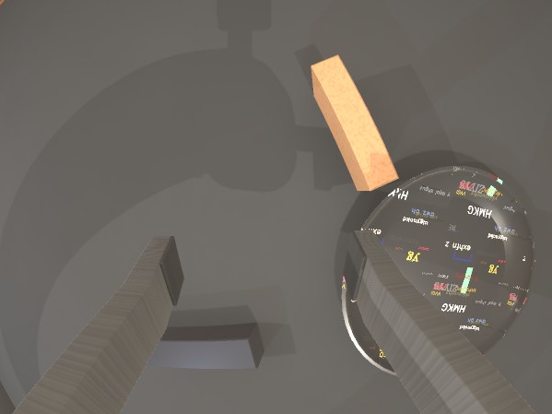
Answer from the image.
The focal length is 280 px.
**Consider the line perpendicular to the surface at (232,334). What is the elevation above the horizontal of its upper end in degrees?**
0 deg.

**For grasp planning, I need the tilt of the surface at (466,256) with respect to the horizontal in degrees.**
0 deg.

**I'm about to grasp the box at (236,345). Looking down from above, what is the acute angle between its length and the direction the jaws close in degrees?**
11 deg.

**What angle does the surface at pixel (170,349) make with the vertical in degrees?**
90 deg.

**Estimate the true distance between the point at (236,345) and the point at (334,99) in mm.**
153mm.

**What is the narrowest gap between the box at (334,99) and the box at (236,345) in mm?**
111mm.

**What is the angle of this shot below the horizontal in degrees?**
80 deg.

